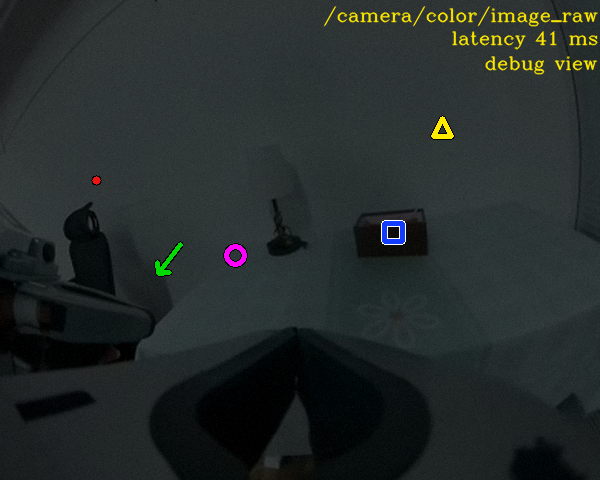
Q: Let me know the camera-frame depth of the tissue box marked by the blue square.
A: around 60.0 cm
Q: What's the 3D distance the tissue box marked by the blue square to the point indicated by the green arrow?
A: around 120.3 cm
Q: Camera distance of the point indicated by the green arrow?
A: around 117.7 cm
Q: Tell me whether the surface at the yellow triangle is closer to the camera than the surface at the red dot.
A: yep
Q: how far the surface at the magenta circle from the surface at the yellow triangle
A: around 93.0 cm
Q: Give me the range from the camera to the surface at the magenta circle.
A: around 91.9 cm
